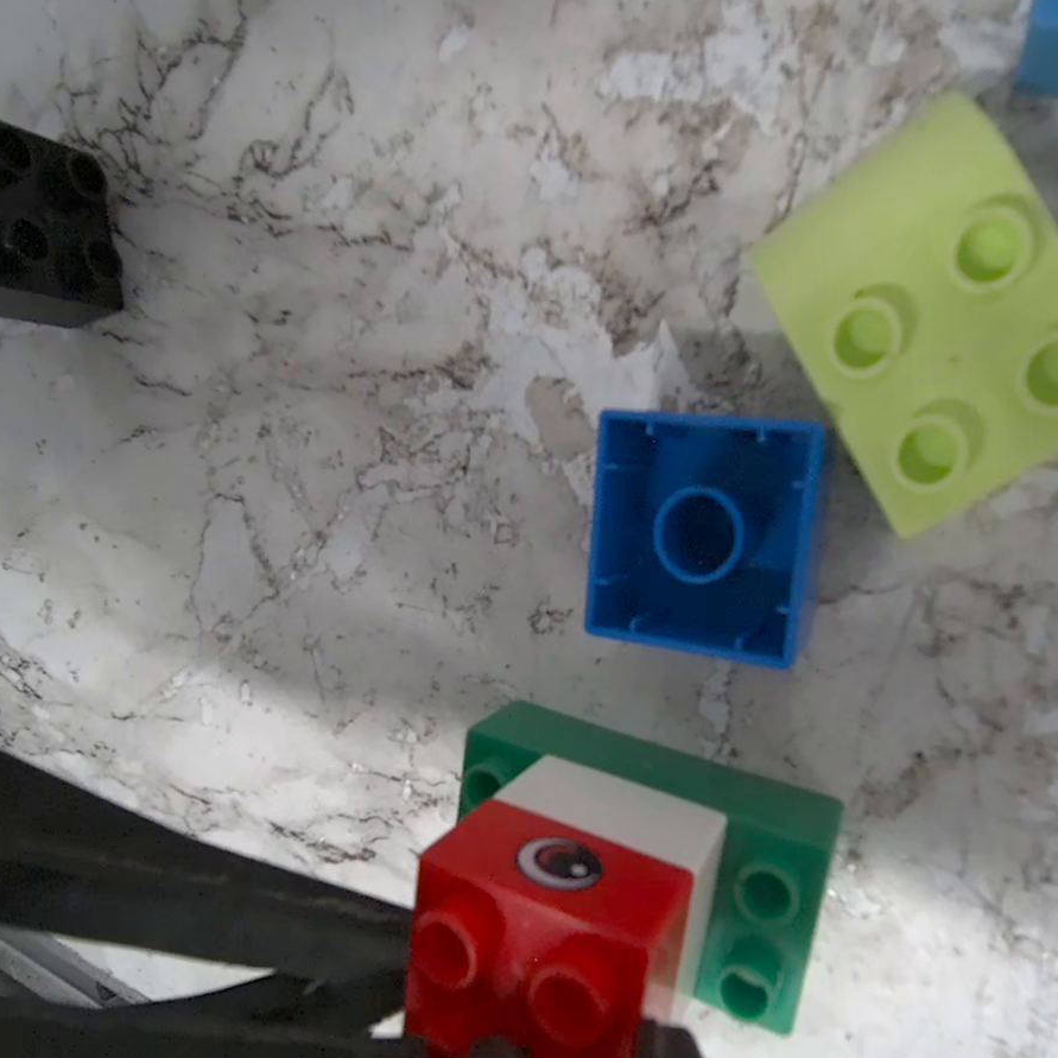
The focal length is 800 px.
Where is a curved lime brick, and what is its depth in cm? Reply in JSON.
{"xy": [954, 335], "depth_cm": 10.2}
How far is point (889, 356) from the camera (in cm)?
10.2
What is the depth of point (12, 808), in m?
0.088
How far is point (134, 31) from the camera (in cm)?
17.1
